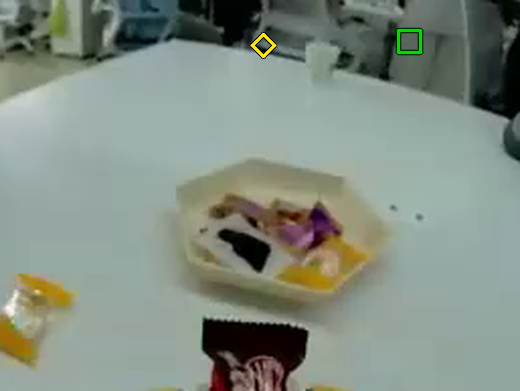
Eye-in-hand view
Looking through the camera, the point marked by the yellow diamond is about 225 cm away.
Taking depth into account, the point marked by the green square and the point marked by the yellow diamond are 80 cm apart.
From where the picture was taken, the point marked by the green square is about 211 cm away.
